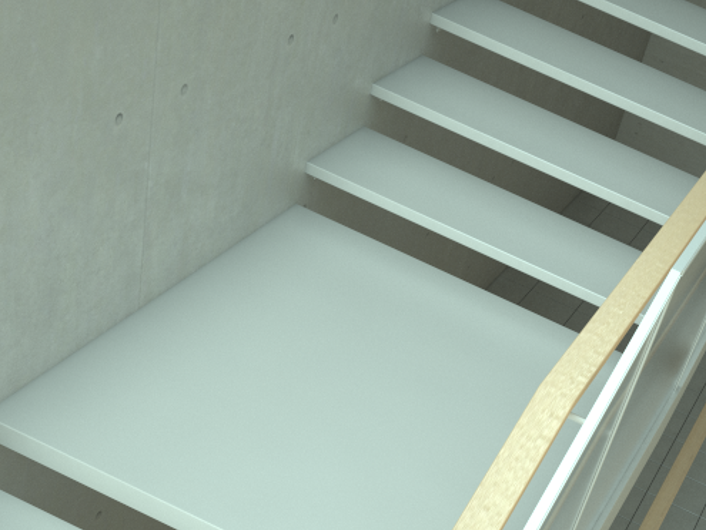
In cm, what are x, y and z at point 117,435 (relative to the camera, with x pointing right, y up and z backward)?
(-64, -44, -341)

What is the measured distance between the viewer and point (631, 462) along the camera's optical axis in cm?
368

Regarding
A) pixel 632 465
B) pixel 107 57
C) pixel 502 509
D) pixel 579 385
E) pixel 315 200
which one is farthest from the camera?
pixel 315 200

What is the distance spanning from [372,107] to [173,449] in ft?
7.18

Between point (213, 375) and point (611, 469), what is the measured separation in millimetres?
1289

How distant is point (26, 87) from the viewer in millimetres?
3171

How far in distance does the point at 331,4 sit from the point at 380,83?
2.10ft

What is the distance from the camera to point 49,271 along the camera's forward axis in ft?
11.4

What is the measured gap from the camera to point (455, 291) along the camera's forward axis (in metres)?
4.55

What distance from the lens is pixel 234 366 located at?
3822 mm

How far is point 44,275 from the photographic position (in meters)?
3.45

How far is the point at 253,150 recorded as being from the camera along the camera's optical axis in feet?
14.4

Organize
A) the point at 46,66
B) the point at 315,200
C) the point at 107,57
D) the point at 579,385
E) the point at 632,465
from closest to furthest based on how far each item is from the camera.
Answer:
1. the point at 579,385
2. the point at 46,66
3. the point at 107,57
4. the point at 632,465
5. the point at 315,200

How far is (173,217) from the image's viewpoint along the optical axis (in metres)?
4.01

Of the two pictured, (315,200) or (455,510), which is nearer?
(455,510)

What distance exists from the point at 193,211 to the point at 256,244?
43cm

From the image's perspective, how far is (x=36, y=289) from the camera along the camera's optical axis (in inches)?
135

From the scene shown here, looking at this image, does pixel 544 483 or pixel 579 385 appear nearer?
pixel 579 385

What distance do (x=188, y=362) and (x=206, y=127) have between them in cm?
69

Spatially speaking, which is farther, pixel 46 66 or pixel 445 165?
pixel 445 165

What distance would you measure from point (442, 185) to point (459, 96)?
49 cm

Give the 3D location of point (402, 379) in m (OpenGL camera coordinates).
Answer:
(0.15, -0.34, -3.97)

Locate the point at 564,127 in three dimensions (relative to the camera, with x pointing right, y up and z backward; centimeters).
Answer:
(84, 52, -527)
